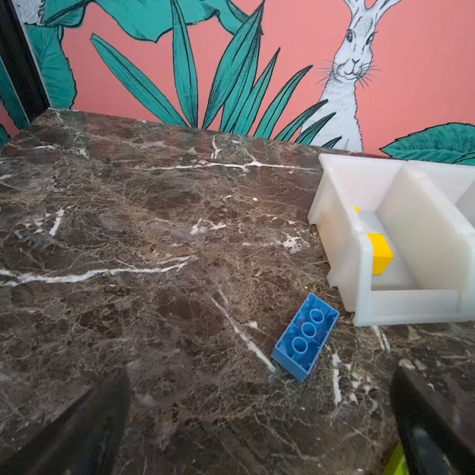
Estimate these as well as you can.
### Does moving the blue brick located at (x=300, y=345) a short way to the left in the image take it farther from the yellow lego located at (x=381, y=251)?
yes

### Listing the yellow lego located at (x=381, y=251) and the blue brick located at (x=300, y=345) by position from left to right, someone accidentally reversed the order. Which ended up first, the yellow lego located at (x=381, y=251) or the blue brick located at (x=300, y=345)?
the yellow lego

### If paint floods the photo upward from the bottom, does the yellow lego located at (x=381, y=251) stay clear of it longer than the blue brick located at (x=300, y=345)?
yes

